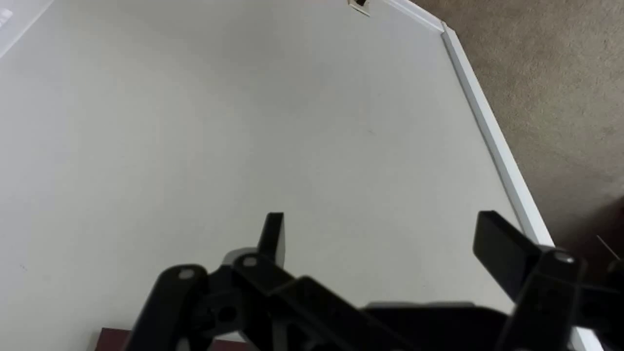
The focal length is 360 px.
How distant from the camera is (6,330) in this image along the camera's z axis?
12.39 inches

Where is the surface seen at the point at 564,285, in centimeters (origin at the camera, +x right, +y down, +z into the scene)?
(6.8, 2.9, 9.7)

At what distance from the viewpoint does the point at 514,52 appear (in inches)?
58.90

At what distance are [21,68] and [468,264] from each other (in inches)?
29.60

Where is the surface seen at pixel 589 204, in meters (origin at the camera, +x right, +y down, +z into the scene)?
(1.834, 0.185, 2.381)

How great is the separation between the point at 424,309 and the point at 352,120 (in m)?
0.665

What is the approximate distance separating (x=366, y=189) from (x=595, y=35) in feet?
4.675

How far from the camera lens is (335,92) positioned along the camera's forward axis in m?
0.770

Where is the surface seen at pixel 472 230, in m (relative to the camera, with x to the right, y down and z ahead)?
(0.325, 0.110, 0.732)

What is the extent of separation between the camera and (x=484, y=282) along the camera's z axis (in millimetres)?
660

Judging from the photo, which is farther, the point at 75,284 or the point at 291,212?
the point at 291,212

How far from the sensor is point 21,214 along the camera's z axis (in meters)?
0.366

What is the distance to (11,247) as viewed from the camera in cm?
34.8

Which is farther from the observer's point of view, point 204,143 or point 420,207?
point 420,207

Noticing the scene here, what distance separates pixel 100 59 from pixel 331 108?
1.330 feet

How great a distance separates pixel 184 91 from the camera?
1.845ft

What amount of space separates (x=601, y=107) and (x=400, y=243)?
1722mm

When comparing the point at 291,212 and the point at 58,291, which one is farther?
the point at 291,212

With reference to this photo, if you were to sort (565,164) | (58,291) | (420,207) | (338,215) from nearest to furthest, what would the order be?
1. (58,291)
2. (338,215)
3. (420,207)
4. (565,164)

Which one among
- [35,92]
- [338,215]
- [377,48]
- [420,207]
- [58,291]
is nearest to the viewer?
[58,291]

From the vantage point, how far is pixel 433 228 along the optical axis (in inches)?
26.56

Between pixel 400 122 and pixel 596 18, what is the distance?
114.6 centimetres

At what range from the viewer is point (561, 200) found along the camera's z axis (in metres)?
2.335
